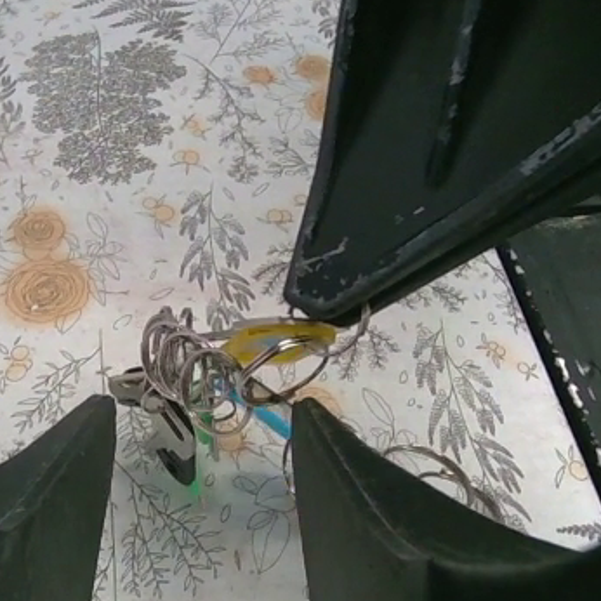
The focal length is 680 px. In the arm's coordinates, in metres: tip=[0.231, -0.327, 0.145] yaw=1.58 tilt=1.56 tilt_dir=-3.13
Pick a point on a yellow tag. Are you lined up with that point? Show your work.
Yellow tag: at (256, 339)
Where the gripper would land if it went straight down: (201, 594)
Gap right in the image ~ 0.013 m
Gap up in the image ~ 0.019 m
Image right, in the arm's axes = (cos(yaw), sin(yaw)) = (cos(1.58), sin(1.58)) = (-0.009, 1.000)
Image up, in the arm's axes = (-sin(yaw), cos(yaw)) = (-1.000, -0.009)
Move = gap right * image right + gap up * image up = 0.013 * (-0.009, 1.000) + 0.019 * (-1.000, -0.009) = (-0.019, 0.013) m
New position = tip + move = (0.231, -0.327) + (-0.019, 0.013) = (0.212, -0.314) m
Length of the move = sqrt((-0.019)**2 + 0.013**2) = 0.023 m
Lined up (within 0.02 m)? 0.023 >= 0.02, so no
